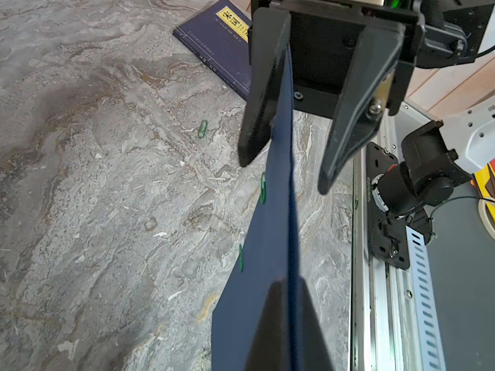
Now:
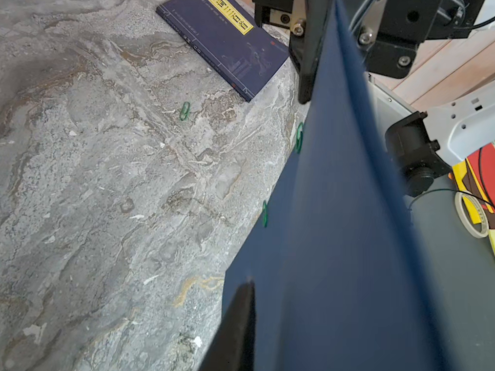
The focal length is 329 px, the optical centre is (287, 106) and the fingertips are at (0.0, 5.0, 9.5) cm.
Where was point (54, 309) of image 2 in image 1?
[85, 325]
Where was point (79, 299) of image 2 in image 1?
[108, 316]
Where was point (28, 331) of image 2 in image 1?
[62, 347]
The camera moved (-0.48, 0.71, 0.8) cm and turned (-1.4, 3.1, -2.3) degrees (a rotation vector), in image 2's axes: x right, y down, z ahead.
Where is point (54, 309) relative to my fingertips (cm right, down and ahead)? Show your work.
In image 1: (85, 325)
Lens distortion: small
Corrected for the turn = (85, 325) rotated by (1.4, -3.1, 2.3) degrees = (54, 312)
Shift in y = 312 - 309 = 3 px, too small to triangulate
Estimated depth ≈ 24.4 cm
Right of the camera ≈ -17.3 cm
Down from the camera ≈ 14.1 cm
From the fingertips = (right, down, depth) - fingertips = (-17.3, 14.1, 24.4) - (0.0, 5.0, 9.5) = (-17.3, 9.1, 14.9) cm
Between the fingers? no
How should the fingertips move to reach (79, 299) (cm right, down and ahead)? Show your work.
In image 1: (108, 316)
Lens distortion: small
Corrected for the turn = (108, 316) rotated by (1.4, -3.1, 2.3) degrees = (79, 304)
Shift in y = 304 - 299 = 5 px, too small to triangulate
Estimated depth ≈ 25.4 cm
Right of the camera ≈ -16.1 cm
Down from the camera ≈ 14.0 cm
From the fingertips = (right, down, depth) - fingertips = (-16.1, 14.0, 25.4) - (0.0, 5.0, 9.5) = (-16.1, 9.0, 15.9) cm
Between the fingers? no
